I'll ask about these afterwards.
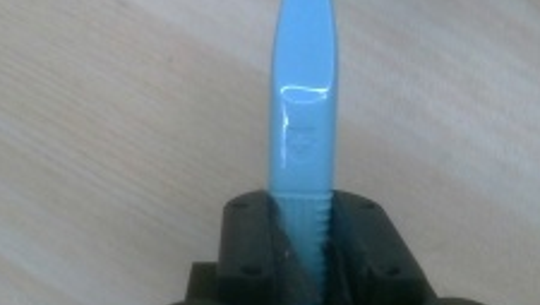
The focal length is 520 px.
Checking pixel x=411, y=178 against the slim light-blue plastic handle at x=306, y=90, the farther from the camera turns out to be pixel x=411, y=178.
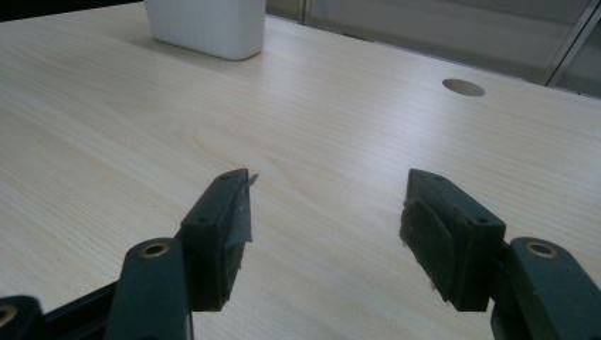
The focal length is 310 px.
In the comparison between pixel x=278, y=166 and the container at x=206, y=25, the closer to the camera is pixel x=278, y=166.
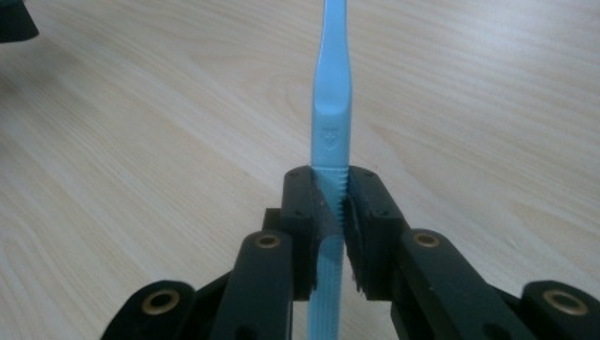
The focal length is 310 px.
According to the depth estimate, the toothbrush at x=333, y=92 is 7.7 centimeters from the camera.
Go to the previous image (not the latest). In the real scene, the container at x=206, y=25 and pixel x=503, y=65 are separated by 149.1 centimeters, point to point.
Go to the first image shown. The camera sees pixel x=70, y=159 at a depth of 14.7 centimeters.
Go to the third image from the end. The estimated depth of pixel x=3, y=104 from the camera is 14.9 centimeters.
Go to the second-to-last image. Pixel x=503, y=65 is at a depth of 138.1 centimeters.
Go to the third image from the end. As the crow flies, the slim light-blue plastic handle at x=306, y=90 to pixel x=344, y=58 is 6.8 centimeters.
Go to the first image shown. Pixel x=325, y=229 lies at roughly 8.3 centimeters from the camera.
